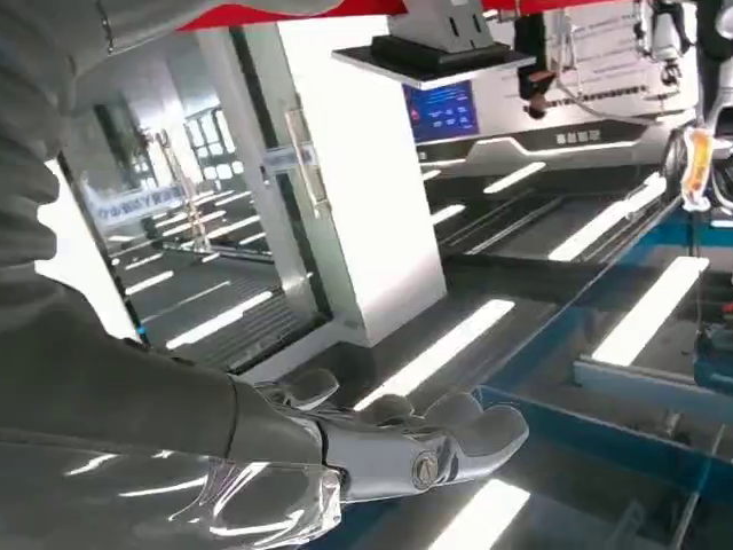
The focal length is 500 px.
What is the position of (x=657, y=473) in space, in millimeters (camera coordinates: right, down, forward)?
(1157, 790, 1886)

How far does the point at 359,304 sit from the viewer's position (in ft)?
11.506

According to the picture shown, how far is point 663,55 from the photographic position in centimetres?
456.0

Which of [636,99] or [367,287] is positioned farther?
[636,99]

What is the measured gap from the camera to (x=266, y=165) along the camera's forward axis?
11.876 ft

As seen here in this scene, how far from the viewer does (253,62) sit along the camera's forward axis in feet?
10.728

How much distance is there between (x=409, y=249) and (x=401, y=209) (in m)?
0.317

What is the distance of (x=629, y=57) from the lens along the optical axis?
4926 mm

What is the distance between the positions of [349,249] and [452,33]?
2.266 m

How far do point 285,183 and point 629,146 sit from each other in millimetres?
3881

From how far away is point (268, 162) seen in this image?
358.0 cm

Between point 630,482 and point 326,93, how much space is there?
2703 millimetres

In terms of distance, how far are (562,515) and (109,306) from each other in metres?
2.513

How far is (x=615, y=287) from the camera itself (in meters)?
3.418

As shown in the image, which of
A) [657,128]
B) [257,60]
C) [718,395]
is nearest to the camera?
[718,395]

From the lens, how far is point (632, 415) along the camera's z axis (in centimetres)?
230.3

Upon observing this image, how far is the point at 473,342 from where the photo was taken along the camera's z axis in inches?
120.88

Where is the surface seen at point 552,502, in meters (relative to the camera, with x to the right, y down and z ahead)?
(0.778, 0.950, 2.012)

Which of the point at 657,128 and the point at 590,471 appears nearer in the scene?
the point at 590,471

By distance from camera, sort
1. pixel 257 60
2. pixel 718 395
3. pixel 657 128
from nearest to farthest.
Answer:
pixel 718 395 < pixel 257 60 < pixel 657 128

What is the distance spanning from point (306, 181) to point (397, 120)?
2.806 feet

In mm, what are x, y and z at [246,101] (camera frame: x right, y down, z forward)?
(-823, -1201, 3479)

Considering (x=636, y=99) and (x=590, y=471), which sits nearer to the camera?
(x=590, y=471)
